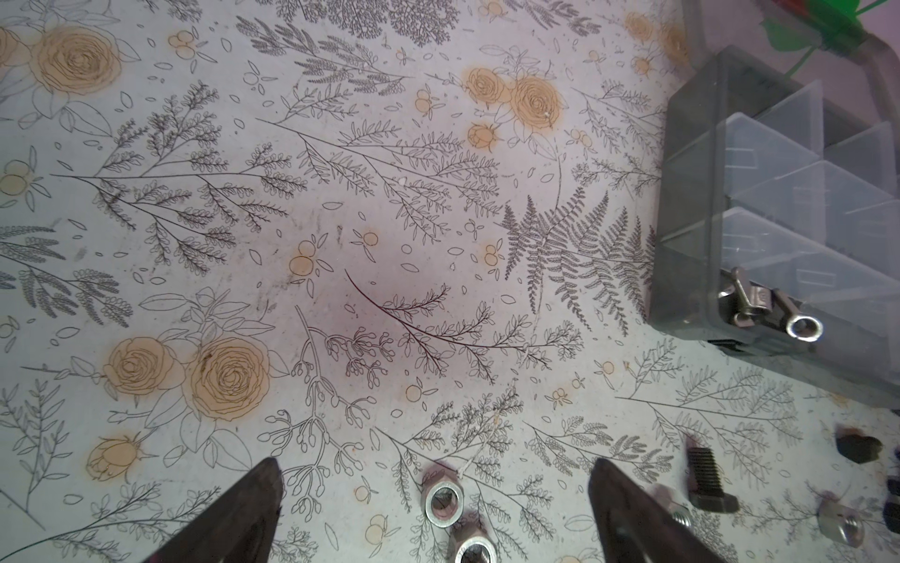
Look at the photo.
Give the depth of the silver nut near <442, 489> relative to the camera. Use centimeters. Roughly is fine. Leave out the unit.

18

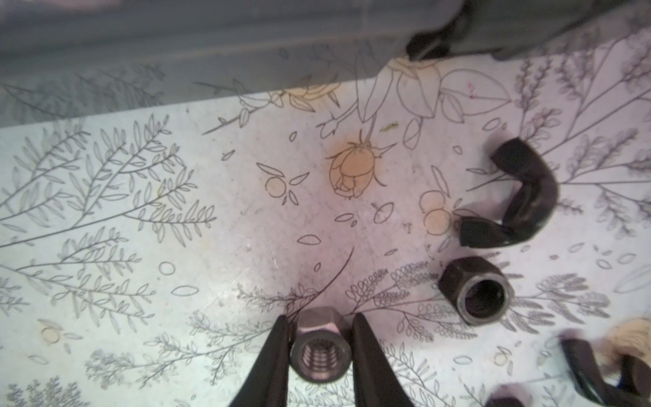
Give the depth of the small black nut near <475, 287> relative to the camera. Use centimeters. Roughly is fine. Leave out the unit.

9

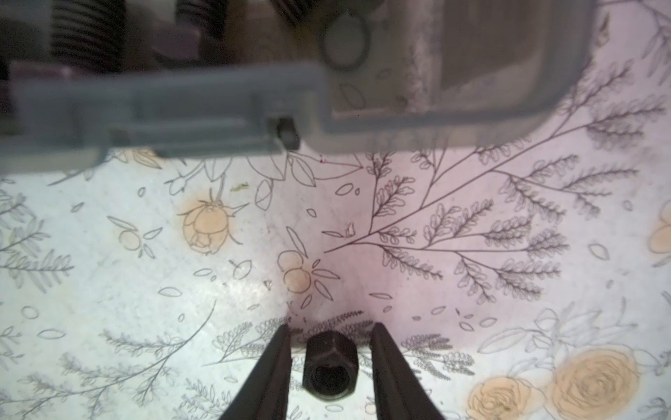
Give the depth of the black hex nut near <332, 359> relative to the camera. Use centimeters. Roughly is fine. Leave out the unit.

9

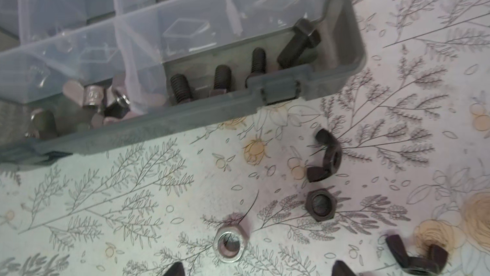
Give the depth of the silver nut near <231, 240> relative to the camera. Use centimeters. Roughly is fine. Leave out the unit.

17

